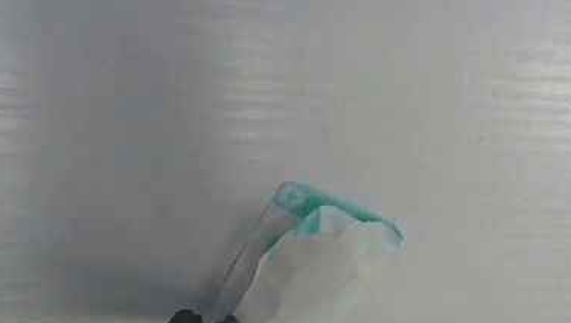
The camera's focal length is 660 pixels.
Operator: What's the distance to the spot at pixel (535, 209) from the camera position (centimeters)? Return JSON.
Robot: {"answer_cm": 15.8}
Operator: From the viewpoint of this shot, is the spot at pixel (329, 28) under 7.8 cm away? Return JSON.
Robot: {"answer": false}
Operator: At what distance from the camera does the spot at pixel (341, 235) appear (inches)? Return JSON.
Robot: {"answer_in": 5.8}
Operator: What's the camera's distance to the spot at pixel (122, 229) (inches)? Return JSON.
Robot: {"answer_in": 5.4}
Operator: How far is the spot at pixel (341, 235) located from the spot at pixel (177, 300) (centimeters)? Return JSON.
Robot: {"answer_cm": 4.0}
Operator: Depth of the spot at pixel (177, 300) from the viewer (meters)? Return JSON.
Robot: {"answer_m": 0.148}
